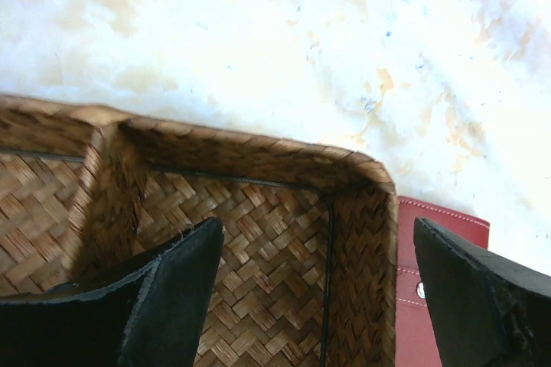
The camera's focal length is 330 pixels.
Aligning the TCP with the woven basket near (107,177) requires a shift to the left.
